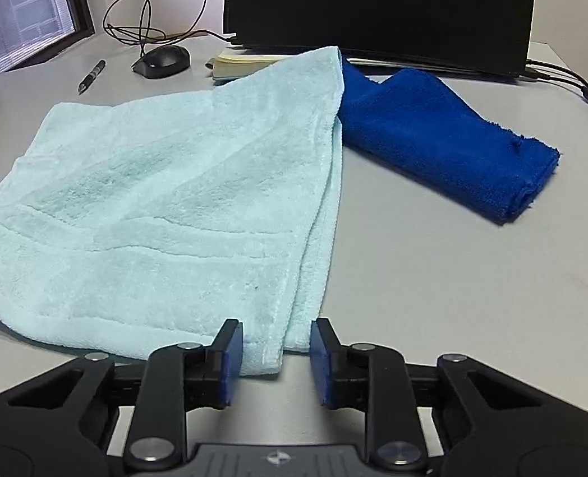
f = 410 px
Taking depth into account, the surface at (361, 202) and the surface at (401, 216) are 1 inch apart.
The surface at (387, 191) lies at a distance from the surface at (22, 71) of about 35 inches.
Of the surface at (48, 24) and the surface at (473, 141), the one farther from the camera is the surface at (48, 24).
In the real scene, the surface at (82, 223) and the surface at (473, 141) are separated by 10 inches, point to point.
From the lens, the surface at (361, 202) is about 10 inches away.
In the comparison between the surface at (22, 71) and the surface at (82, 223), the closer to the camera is the surface at (82, 223).
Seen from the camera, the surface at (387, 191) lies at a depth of 10 inches.
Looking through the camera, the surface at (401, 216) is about 9 inches away.
